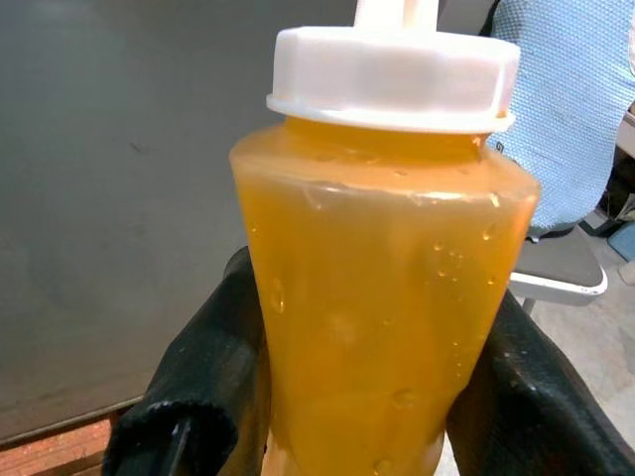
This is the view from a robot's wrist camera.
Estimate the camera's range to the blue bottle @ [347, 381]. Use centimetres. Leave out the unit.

blue bottle not found

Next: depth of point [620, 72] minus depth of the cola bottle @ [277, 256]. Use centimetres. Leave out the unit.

not in the image

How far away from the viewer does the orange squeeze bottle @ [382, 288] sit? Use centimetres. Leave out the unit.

5.5

